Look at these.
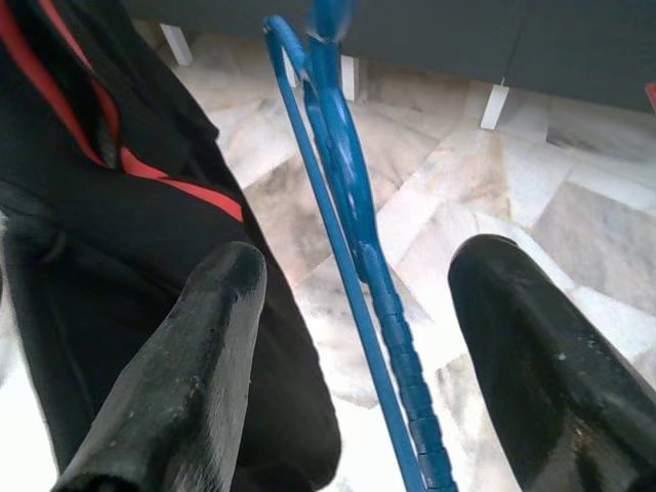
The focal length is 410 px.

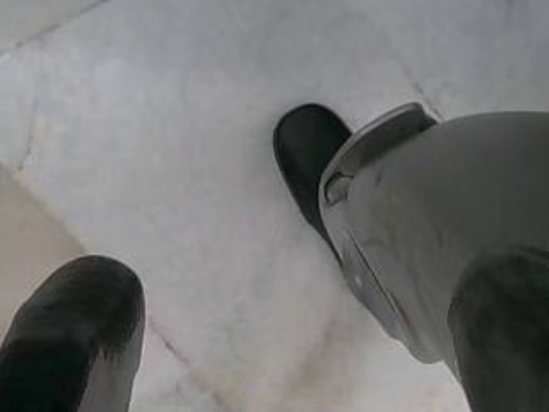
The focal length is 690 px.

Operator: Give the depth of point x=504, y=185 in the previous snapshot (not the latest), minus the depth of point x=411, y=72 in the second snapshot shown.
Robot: 15.5 inches
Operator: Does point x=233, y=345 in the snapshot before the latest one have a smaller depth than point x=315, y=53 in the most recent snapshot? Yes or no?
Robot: yes
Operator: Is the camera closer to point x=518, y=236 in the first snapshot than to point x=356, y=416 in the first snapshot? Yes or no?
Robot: no
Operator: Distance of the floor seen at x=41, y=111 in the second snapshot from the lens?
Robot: 22.5 inches
